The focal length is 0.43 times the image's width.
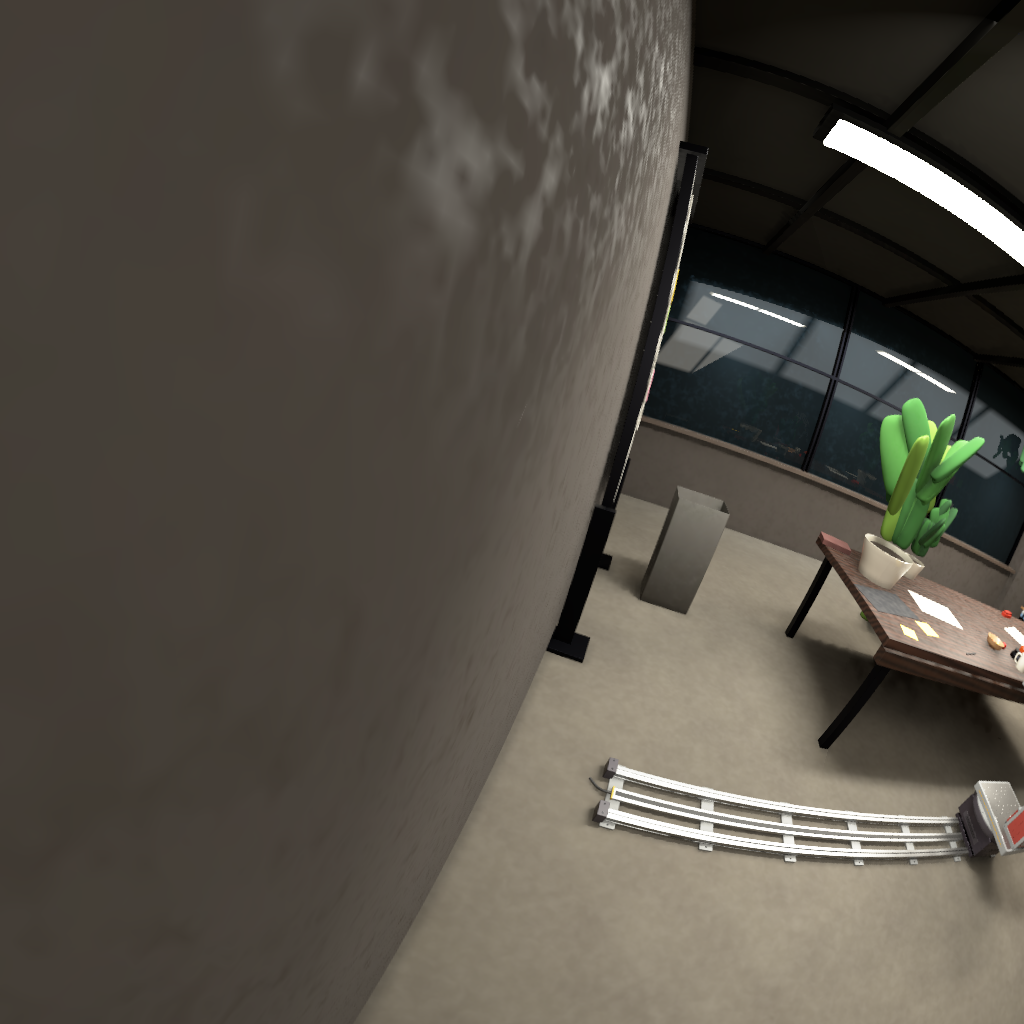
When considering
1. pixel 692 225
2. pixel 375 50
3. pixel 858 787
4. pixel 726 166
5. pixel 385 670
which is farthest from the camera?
pixel 692 225

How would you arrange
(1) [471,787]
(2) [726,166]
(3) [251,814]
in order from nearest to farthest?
(3) [251,814] < (1) [471,787] < (2) [726,166]

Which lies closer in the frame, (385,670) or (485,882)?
(385,670)

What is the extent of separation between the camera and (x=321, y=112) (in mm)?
72

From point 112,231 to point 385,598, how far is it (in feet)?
0.64

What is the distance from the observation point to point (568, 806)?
1370mm

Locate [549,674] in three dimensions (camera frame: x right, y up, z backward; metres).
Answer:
(0.181, -0.784, -2.026)

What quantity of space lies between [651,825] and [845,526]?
14.026ft

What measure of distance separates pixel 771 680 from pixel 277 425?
2840 millimetres

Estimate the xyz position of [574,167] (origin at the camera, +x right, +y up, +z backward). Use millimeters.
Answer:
(48, 263, -263)

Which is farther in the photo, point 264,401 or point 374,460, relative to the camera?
point 374,460

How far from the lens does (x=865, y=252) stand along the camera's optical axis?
7.616ft

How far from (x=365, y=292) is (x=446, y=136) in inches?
2.91

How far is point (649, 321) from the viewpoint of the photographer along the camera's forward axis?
2373 mm

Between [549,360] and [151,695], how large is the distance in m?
0.38

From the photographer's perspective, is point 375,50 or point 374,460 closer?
point 375,50

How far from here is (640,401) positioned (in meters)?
1.75

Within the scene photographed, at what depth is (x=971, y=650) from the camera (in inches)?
54.05

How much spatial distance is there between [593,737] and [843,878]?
1.36 m

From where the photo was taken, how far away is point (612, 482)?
1.91m

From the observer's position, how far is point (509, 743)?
5.276ft

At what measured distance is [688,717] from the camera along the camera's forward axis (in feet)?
6.15

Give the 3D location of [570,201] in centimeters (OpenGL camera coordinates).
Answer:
(4.6, 24.2, -28.3)
